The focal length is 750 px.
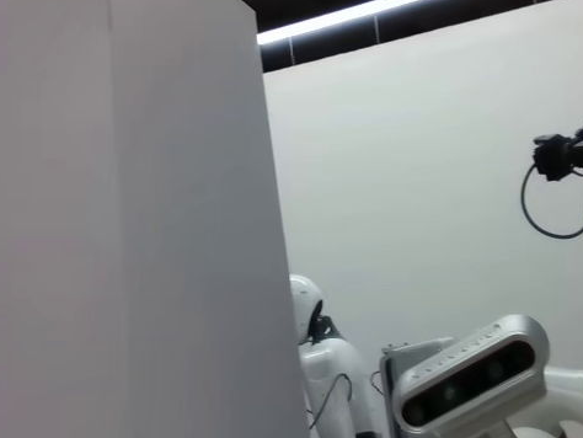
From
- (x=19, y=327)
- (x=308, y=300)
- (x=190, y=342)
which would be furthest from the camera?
(x=308, y=300)

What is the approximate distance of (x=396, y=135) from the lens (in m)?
3.572

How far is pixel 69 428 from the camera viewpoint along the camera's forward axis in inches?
29.95

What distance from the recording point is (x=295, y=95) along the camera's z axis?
395.9cm

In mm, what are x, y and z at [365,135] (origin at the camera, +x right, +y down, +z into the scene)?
(364, -408, 3655)

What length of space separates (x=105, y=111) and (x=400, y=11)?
3.931 meters

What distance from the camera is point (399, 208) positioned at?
341.8 cm

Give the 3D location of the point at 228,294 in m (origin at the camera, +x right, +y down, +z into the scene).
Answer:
(-0.093, 0.112, 1.109)

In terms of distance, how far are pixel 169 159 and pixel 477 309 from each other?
2.290 meters

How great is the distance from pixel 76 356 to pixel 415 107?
2.988m

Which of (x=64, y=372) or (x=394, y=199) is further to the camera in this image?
(x=394, y=199)

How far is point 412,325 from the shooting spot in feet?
10.477

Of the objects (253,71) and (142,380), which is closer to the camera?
(142,380)

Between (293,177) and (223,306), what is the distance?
2.698 m

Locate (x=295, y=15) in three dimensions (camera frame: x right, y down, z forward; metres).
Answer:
(0.030, -1.408, 5.180)

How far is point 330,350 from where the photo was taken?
2265mm

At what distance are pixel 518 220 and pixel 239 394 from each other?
2.340 meters

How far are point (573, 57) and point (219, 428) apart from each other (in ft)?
9.412

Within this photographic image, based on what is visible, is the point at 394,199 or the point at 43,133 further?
the point at 394,199

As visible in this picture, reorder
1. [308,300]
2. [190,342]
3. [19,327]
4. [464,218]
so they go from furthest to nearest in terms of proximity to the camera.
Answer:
[464,218] > [308,300] > [190,342] > [19,327]

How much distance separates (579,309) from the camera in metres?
2.929

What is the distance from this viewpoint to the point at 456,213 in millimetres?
3285

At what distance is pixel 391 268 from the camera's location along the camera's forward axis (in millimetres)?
3326
